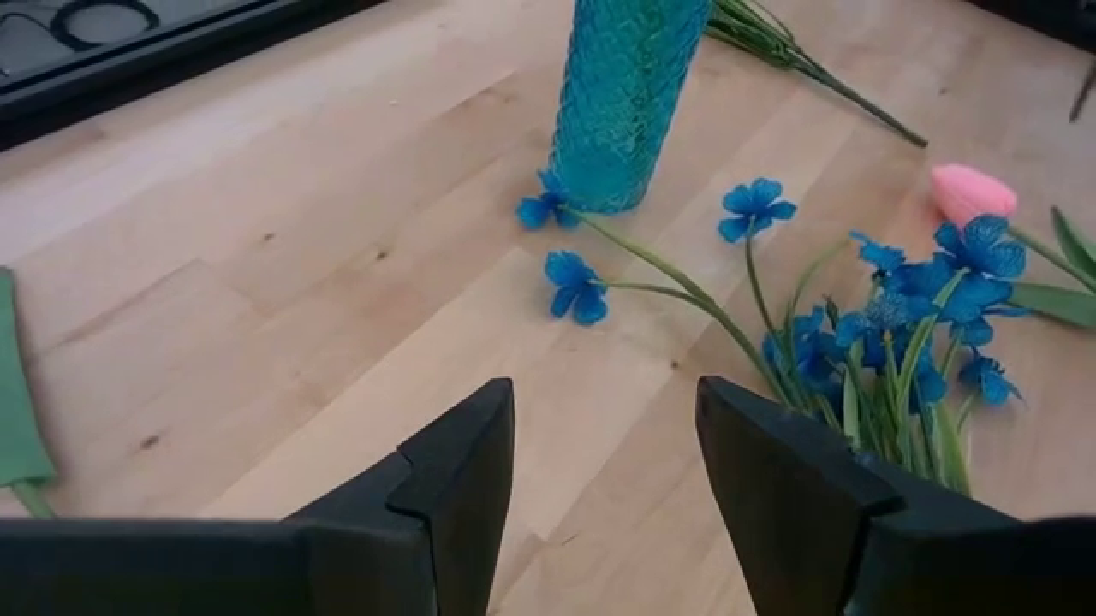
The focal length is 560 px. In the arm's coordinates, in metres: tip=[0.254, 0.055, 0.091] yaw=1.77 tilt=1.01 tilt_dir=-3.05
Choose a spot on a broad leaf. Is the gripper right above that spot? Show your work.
Broad leaf: at (1067, 305)
Spot straight below the gripper: (528, 552)
Gap right in the picture ≈ 0.273 m
Gap up in the picture ≈ 0.126 m
Picture right, in the arm's axes = (cos(yaw), sin(yaw)) = (cos(1.77), sin(1.77)) = (-0.198, 0.980)
Picture up, in the arm's axes = (-sin(yaw), cos(yaw)) = (-0.980, -0.198)
Move = gap right · picture right + gap up · picture up = 0.273 · (-0.198, 0.980) + 0.126 · (-0.980, -0.198) = (-0.178, 0.243) m
New position = tip + move = (0.254, 0.055) + (-0.178, 0.243) = (0.076, 0.298) m
Distance to move = √((-0.178)² + 0.243²) = 0.301 m
Lined up (within 0.02 m)? 0.301 ≥ 0.02, so no
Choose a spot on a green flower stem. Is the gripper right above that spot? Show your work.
Green flower stem: at (1052, 255)
Spot straight below the gripper: (528, 552)
Gap right in the picture ≈ 0.281 m
Gap up in the picture ≈ 0.160 m
Picture right, in the arm's axes = (cos(yaw), sin(yaw)) = (cos(1.77), sin(1.77)) = (-0.198, 0.980)
Picture up, in the arm's axes = (-sin(yaw), cos(yaw)) = (-0.980, -0.198)
Move = gap right · picture right + gap up · picture up = 0.281 · (-0.198, 0.980) + 0.160 · (-0.980, -0.198) = (-0.212, 0.244) m
New position = tip + move = (0.254, 0.055) + (-0.212, 0.244) = (0.042, 0.299) m
Distance to move = √((-0.212)² + 0.244²) = 0.323 m
Lined up (within 0.02 m)? 0.323 ≥ 0.02, so no
